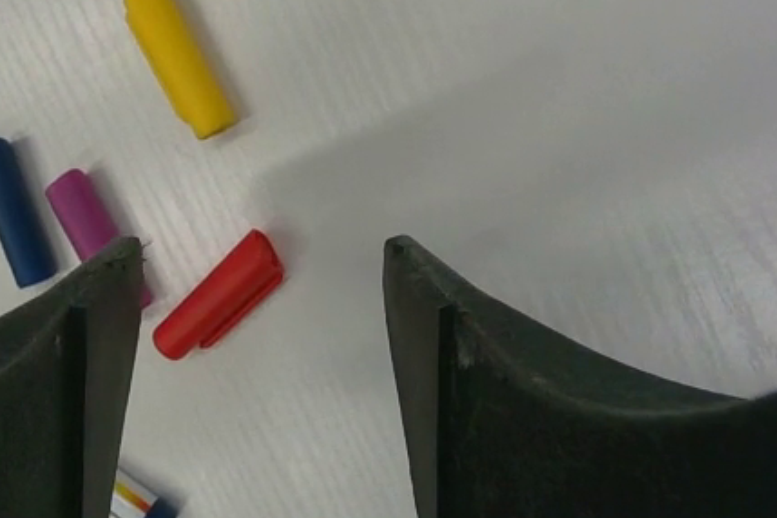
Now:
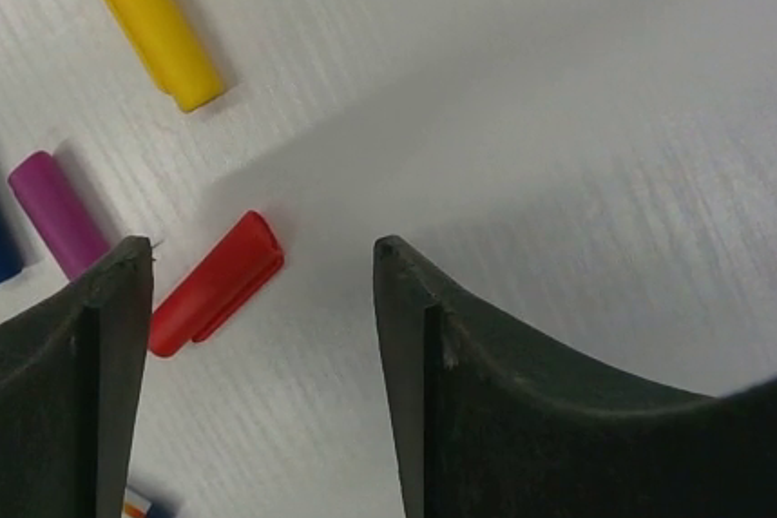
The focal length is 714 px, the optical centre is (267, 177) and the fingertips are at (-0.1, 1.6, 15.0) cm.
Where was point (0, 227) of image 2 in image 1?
[38, 234]
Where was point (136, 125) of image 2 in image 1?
[159, 149]
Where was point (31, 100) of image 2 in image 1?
[71, 123]
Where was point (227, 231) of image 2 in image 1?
[233, 246]
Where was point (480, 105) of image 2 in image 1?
[470, 138]
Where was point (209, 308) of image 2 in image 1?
[215, 316]
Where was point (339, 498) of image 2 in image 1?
[332, 503]
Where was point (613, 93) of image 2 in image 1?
[595, 129]
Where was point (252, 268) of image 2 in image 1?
[255, 282]
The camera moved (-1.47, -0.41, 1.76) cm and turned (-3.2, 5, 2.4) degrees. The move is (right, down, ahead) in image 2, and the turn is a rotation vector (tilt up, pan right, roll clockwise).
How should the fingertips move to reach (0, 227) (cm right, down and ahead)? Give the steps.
In image 1: (38, 234)
Lens distortion: small
Corrected for the turn = (38, 234) rotated by (3.2, -5, -2.4) degrees = (-30, 206)
Shift in x = -30 - 0 = -30 px
Pixels from centre = -30 - 267 = -297 px
Depth = (focal length × move right - pixels from centre × move ahead) / shift = (714 × (-1.47) - (-297) × 1.76) / (-30) = (-1049.58 - (-522.72)) / (-30) = -526.86 / (-30) = 17.6 cm
Right of the camera = (x - centre x) × depth / focal length = (0 - 267) × 17.6 / 714 = -6.6 cm
Down from the camera = (y - centre y) × depth / focal length = (227 - 177) × 17.6 / 714 = 1.2 cm
Offset = (right, down, depth) - fingertips = (-6.6, 1.2, 17.6) - (-0.1, 1.6, 15.0) = (-6.5, -0.4, 2.6) cm
Is that point where the fingertips would close? no
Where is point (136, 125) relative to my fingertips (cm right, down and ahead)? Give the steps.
In image 1: (159, 149)
Lens distortion: small
Corrected for the turn = (159, 149) rotated by (3.2, -5, -2.4) degrees = (92, 114)
Shift in x = 92 - 136 = -44 px
Pixels from centre = 92 - 267 = -175 px
Depth = (focal length × move right - pixels from centre × move ahead) / shift = (714 × (-1.47) - (-175) × 1.76) / (-44) = (-1049.58 - (-308)) / (-44) = -741.58 / (-44) = 16.9 cm
Right of the camera = (x - centre x) × depth / focal length = (136 - 267) × 16.9 / 714 = -3.1 cm
Down from the camera = (y - centre y) × depth / focal length = (125 - 177) × 16.9 / 714 = -1.2 cm
Offset = (right, down, depth) - fingertips = (-3.1, -1.2, 16.9) - (-0.1, 1.6, 15.0) = (-3.0, -2.8, 1.9) cm
Is that point where the fingertips would close? no
